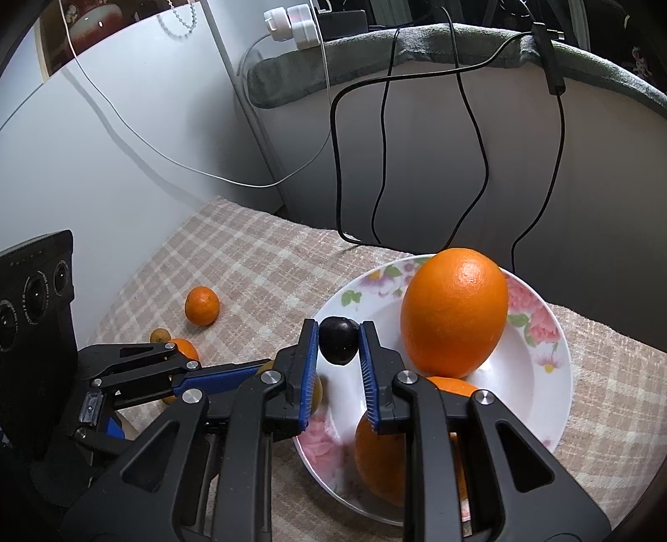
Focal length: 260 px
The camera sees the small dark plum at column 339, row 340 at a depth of 11.7 cm.
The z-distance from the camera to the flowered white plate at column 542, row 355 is 11.5 cm.
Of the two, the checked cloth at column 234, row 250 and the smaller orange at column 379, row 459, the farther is the checked cloth.
